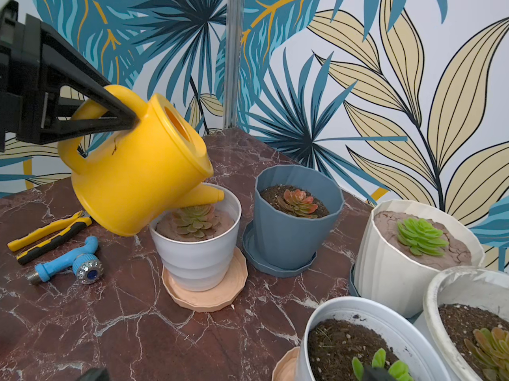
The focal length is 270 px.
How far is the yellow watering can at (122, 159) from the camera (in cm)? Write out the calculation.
Physical size ≈ 13.7 cm
Endpoints: (71, 180), (195, 131)
Size in the image = √((195 - 71)² + (180 - 131)²) = 133 px
Distance from the camera = focal length × physical size / size in the image = 270 × 13.7 / 133 = 27.8 cm
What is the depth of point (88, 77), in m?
0.206
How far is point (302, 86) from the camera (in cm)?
66.3
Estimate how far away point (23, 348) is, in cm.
34.0
